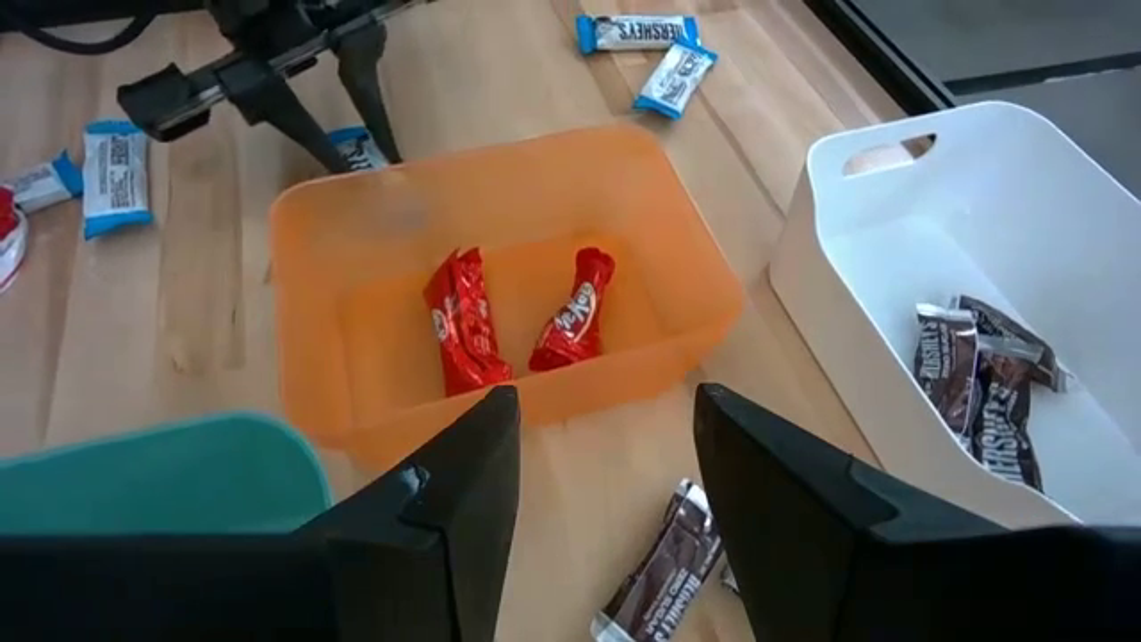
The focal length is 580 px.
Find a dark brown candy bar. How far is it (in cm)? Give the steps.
Pixel: (639, 617)
Opposite edges: (643, 560), (694, 593)
Size in pixels = √((694 − 643)² + (593 − 560)²) = 61 px
True size ≈ 2.4 cm
Depth = focal length × true size ÷ size in pixels = 580 × 2.4 ÷ 61 = 22.8 cm
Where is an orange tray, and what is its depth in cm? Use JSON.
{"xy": [541, 197], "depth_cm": 31.0}
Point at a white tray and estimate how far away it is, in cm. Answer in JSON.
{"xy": [995, 222], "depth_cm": 31.8}
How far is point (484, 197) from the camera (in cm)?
29.9
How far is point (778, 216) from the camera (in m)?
0.35
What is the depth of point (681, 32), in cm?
43.3
